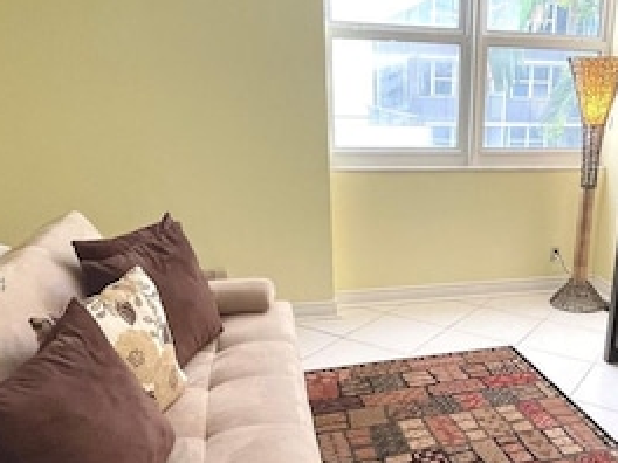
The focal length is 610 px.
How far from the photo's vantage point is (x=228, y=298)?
2.40 meters

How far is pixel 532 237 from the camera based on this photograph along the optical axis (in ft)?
12.1

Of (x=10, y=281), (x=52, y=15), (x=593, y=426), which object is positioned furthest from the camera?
(x=52, y=15)

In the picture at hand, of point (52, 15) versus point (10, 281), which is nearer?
point (10, 281)

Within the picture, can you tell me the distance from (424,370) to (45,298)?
62.7 inches

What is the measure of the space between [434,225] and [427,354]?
0.98m

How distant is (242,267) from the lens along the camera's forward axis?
3431mm

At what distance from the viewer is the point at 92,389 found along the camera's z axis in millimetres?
1321

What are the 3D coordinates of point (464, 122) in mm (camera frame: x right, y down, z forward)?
(944, -636, 3573)

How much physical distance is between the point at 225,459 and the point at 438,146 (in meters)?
2.57

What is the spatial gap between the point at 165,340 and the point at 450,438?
3.57ft

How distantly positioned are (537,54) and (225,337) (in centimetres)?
256

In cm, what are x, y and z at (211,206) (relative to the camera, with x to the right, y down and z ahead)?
(-45, -10, 336)

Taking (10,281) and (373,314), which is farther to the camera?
(373,314)

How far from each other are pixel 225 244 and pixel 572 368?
6.19 feet

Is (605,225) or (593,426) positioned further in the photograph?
(605,225)

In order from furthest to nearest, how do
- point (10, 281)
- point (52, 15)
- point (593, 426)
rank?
point (52, 15), point (593, 426), point (10, 281)

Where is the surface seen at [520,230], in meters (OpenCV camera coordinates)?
(1.35, 0.00, 3.69)

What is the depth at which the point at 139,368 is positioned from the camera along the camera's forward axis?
168 centimetres

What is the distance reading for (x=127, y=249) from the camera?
82.0 inches

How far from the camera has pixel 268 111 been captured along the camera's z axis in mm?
3274

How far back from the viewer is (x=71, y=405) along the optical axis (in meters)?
1.25

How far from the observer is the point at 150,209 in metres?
3.34
